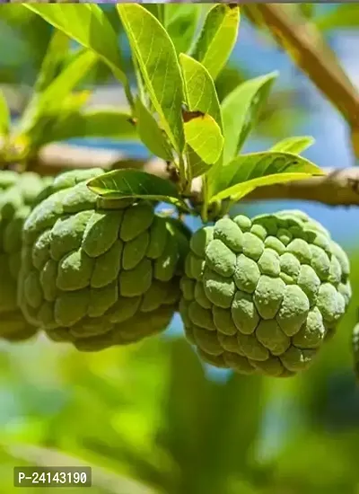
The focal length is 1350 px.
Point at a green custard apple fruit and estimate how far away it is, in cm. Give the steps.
Pixel: (98, 266)
Endpoints: (35, 208), (164, 327)
Size in the image = √((164 - 35)² + (327 - 208)²) = 176 px
Actual size ≈ 8.1 cm
Distance from the camera = focal length · actual size / size in the image = 1350 · 8.1 / 176 = 62.1 cm
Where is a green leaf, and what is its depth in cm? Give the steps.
Pixel: (156, 66)
Endpoints: (135, 4), (183, 147)
Size in the image = √((183 - 135)² + (147 - 4)²) = 151 px
Actual size ≈ 6.7 cm
Distance from the camera = focal length · actual size / size in the image = 1350 · 6.7 / 151 = 59.9 cm
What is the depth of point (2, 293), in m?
0.696
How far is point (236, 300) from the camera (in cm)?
59.6
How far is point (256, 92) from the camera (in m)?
0.667
